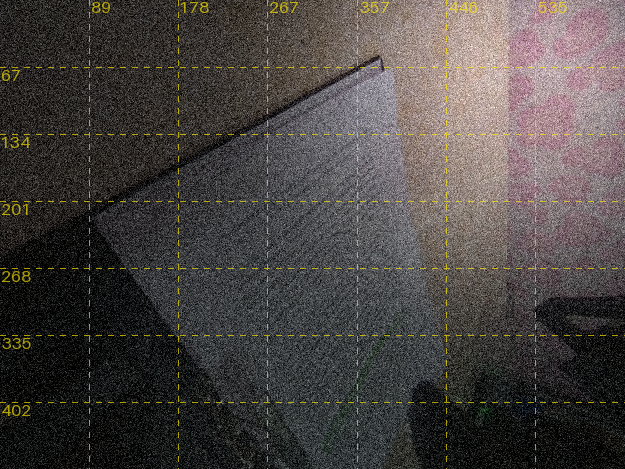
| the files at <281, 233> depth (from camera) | 156 millimetres. |
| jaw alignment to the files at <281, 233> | Right by 1 millimetre, then up by 21 millimetres. |
